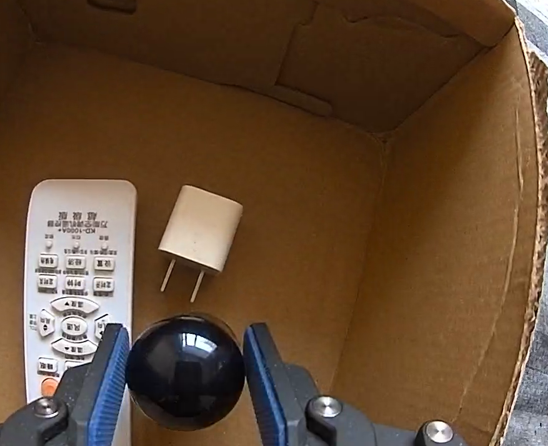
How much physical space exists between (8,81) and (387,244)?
0.690 feet

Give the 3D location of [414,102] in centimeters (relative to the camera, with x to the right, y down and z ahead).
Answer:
(7.0, -5.7, 17.1)

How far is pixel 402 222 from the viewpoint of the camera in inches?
6.55

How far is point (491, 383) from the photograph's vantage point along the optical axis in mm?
82

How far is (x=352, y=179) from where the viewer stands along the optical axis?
19.7 cm

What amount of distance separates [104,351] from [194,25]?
0.140 metres

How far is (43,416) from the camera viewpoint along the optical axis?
0.206 feet

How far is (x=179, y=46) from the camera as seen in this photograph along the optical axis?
169 millimetres

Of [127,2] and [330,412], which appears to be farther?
[127,2]

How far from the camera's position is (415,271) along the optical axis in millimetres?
143

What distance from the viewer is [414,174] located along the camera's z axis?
0.545ft

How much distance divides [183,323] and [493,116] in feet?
0.409

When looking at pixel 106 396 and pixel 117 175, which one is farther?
pixel 117 175

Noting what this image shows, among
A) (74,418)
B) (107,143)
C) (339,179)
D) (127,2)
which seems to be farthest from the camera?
(339,179)

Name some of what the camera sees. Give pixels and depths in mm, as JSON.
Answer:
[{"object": "black ball", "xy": [185, 377], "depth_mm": 102}, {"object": "remote", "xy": [76, 277], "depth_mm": 135}]

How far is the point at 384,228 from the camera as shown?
0.182 m

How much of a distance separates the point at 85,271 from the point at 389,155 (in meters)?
0.160

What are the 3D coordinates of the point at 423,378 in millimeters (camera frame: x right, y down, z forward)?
(51, 49, 112)
